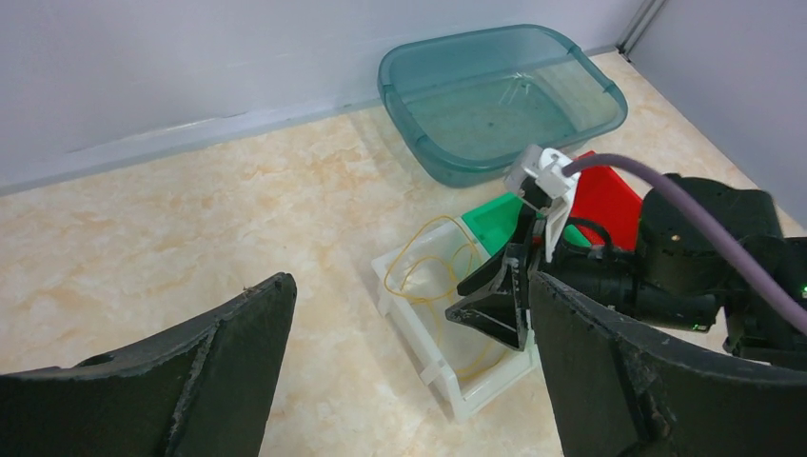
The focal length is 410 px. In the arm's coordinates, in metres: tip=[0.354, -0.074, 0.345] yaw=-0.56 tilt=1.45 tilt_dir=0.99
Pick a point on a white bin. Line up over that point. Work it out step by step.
White bin: pixel (469, 385)
Where the gripper would land: (370, 422)
Offset right in the picture: about 0.098 m
Offset up in the picture: about 0.032 m
Picture right, in the arm's axes = (cos(yaw), sin(yaw)) = (cos(-0.56), sin(-0.56)) = (0.847, -0.531)
Picture up, in the arm's axes = (-sin(yaw), cos(yaw)) = (0.531, 0.847)
Move = offset right * picture right + offset up * picture up = 0.098 * (0.847, -0.531) + 0.032 * (0.531, 0.847) = (0.100, -0.025) m
New position = tip + move = (0.354, -0.074) + (0.100, -0.025) = (0.454, -0.099) m
Distance to move = sqrt(0.100^2 + (-0.025)^2) = 0.103 m
Lined up already (within 0.02 m)? 0.103 >= 0.02, so no
